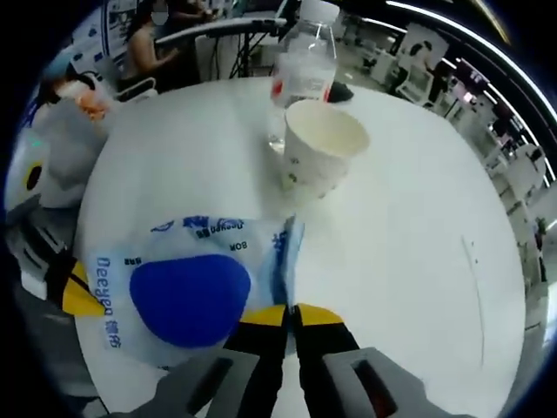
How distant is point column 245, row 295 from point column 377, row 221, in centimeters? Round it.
16cm
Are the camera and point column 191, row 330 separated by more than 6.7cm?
yes
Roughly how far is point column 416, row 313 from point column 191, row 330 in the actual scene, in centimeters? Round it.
22cm
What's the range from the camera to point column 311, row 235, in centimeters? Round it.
17cm
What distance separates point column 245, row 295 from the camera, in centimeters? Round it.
13cm
